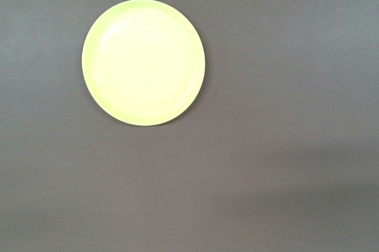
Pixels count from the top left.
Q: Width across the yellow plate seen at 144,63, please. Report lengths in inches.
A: about 7.4 inches
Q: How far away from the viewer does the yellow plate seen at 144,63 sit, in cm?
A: about 50.3 centimetres
